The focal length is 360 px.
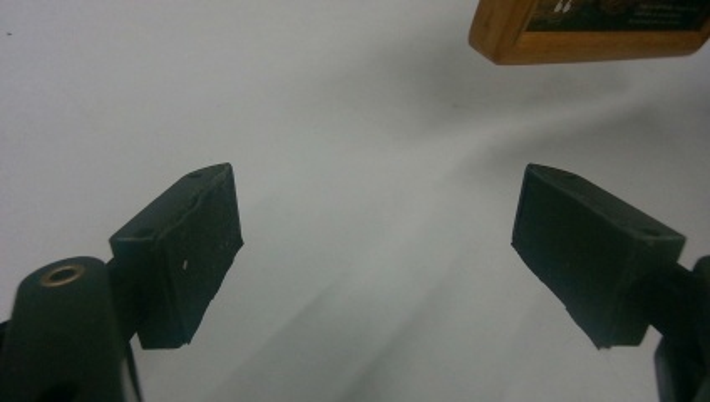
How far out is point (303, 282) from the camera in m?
0.137

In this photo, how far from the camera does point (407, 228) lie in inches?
6.31

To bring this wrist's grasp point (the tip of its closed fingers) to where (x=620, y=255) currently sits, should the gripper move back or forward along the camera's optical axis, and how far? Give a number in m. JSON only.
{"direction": "back", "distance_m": 0.039}

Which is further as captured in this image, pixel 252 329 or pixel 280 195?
pixel 280 195

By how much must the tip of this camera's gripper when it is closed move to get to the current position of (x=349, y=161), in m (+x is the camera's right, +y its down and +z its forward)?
(-0.008, -0.015, 0.075)

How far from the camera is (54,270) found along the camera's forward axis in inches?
2.52

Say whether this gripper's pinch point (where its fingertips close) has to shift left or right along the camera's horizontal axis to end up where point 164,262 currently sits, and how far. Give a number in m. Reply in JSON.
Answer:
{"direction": "left", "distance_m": 0.040}

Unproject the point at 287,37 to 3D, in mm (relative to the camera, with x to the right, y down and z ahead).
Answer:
(-48, -115, 254)

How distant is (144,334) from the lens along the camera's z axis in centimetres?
7.0

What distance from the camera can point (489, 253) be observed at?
6.20 inches

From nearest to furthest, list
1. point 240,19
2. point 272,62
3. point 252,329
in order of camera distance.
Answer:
point 252,329, point 272,62, point 240,19

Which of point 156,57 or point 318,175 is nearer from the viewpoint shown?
point 318,175

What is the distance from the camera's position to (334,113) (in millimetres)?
207

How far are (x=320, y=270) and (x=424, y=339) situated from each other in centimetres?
4.6

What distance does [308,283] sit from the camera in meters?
0.137

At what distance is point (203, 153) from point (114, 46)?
11.5cm

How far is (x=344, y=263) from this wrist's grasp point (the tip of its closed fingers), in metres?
0.048

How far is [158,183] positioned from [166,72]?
3.46 inches

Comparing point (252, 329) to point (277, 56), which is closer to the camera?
point (252, 329)

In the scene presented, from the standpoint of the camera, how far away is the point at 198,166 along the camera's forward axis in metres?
0.166

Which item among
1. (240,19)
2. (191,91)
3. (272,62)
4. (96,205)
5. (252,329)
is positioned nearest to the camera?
(252,329)

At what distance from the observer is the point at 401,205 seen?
169 mm

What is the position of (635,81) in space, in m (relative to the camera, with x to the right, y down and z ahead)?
(0.225, -0.096, 0.289)

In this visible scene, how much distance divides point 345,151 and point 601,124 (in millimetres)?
179

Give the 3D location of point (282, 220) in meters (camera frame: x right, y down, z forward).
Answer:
(-0.031, 0.008, 0.154)

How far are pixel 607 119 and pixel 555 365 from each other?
0.191m

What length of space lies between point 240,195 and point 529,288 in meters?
0.128
